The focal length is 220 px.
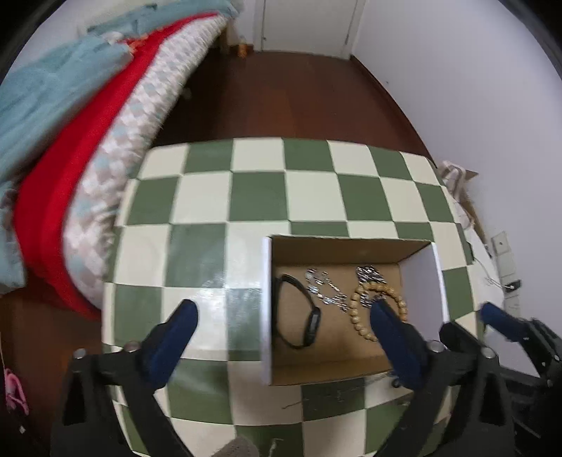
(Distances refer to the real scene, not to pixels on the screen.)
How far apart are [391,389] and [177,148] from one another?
46.8 centimetres

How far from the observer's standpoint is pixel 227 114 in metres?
1.00

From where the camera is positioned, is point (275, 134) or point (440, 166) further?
point (275, 134)

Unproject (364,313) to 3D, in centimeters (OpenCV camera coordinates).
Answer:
(9.6, 8.8, 22.9)

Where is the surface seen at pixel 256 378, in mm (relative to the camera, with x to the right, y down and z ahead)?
(-28, 148, 193)

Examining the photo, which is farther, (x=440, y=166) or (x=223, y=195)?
(x=440, y=166)

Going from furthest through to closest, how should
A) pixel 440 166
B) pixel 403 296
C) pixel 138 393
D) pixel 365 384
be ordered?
pixel 440 166 → pixel 403 296 → pixel 365 384 → pixel 138 393

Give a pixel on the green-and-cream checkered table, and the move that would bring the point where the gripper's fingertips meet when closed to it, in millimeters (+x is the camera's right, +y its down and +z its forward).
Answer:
(224,196), offset (-76, -90, 143)

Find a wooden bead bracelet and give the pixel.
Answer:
(354, 316)

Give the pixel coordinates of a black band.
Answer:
(299, 312)

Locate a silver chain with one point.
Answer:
(322, 288)

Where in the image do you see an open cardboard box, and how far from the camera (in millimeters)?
(351, 251), 212 millimeters

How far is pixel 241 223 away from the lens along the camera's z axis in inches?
10.28

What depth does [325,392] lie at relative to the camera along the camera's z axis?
19.2 centimetres

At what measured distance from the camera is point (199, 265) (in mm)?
235

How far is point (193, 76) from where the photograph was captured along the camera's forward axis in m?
1.19

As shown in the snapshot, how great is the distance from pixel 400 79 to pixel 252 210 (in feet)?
4.98

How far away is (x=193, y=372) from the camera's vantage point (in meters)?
0.19

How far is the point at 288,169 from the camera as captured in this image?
0.986 ft

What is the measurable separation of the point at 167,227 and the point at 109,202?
0.485ft

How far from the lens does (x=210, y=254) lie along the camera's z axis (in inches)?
9.52

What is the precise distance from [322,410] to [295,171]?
0.32 metres
